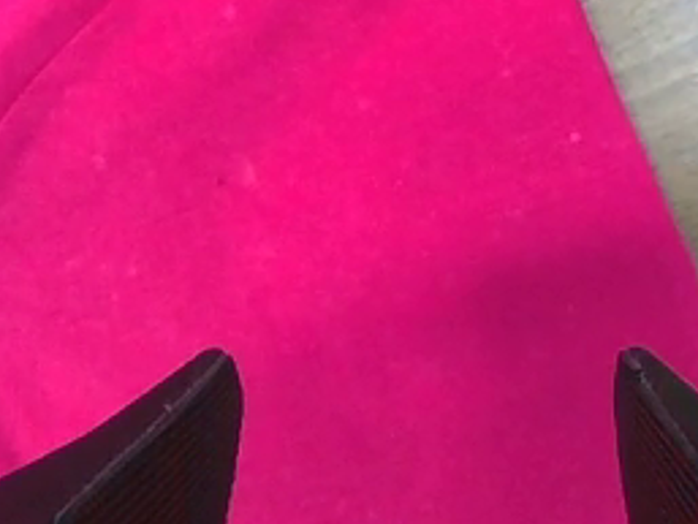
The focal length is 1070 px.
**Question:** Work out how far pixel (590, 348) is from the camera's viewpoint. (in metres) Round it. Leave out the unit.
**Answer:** 0.20

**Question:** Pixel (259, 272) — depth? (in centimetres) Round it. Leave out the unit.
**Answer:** 22

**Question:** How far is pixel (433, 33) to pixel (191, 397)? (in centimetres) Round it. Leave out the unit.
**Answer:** 10

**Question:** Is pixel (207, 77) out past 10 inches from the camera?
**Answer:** no

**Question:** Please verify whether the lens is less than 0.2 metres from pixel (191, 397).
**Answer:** yes

